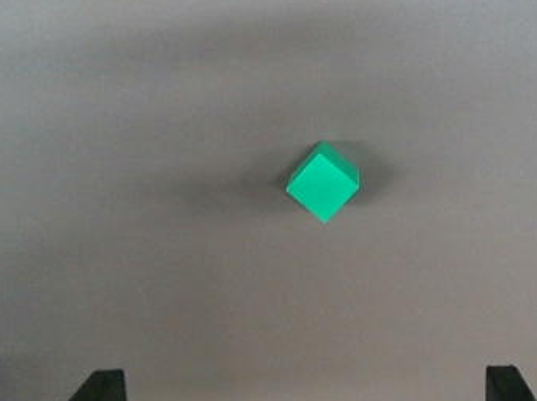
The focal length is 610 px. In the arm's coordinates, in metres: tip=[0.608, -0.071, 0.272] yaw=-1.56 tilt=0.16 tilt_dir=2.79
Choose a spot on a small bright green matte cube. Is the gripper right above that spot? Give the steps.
Small bright green matte cube: at (323, 181)
Where the gripper would land: (348, 141)
Gap right in the image ≈ -0.016 m
Gap up in the image ≈ -0.020 m
Image right, in the arm's axes = (cos(yaw), sin(yaw)) = (cos(-1.56), sin(-1.56)) = (0.011, -1.000)
Image up, in the arm's axes = (-sin(yaw), cos(yaw)) = (1.000, 0.011)
Move = gap right · image right + gap up · image up = -0.016 · (0.011, -1.000) + (-0.020) · (1.000, 0.011) = (-0.020, 0.016) m
Goal = tip + move = (0.608, -0.071) + (-0.020, 0.016) = (0.588, -0.055) m
Length of the move = √((-0.020)² + 0.016²) = 0.026 m
Lined up (within 0.02 m)? 0.026 ≥ 0.02, so no
